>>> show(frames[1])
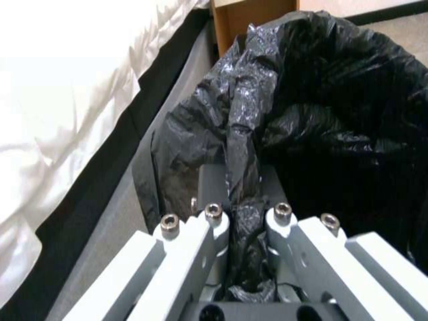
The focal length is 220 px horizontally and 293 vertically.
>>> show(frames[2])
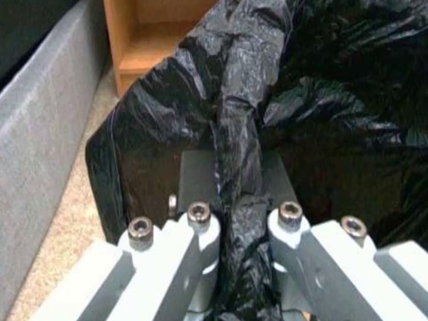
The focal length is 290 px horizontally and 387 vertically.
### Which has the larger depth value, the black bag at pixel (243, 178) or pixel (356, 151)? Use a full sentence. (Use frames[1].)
Given the black bag at pixel (243, 178) and pixel (356, 151), the farther one from the lens is pixel (356, 151).

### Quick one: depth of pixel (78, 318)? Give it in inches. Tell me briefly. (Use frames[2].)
The picture puts pixel (78, 318) at a depth of 2.6 inches.

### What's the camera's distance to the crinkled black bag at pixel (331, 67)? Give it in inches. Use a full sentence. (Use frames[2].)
The distance between the camera and the crinkled black bag at pixel (331, 67) comes out to 7.1 inches.

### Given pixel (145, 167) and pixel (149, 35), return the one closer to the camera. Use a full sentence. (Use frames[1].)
Of the two, pixel (145, 167) and pixel (149, 35), the one nearest the camera is pixel (145, 167).

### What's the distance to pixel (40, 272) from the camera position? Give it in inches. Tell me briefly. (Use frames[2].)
The picture puts pixel (40, 272) at a depth of 17.9 inches.

